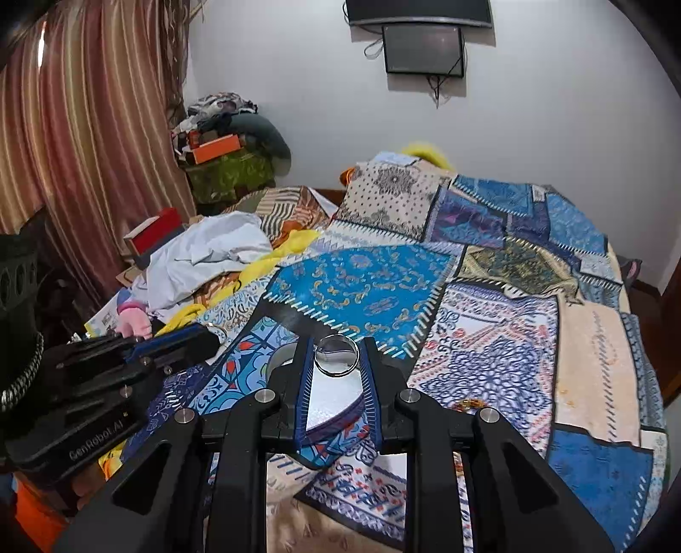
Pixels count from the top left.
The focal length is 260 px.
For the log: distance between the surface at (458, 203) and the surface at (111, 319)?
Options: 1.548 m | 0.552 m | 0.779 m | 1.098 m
1.098 m

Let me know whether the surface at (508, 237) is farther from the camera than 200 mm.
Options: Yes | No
Yes

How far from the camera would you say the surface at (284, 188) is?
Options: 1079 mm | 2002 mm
1079 mm

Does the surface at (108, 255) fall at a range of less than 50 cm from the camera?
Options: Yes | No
No

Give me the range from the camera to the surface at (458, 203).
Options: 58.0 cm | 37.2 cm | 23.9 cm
58.0 cm

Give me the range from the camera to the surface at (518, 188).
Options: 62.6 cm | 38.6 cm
62.6 cm

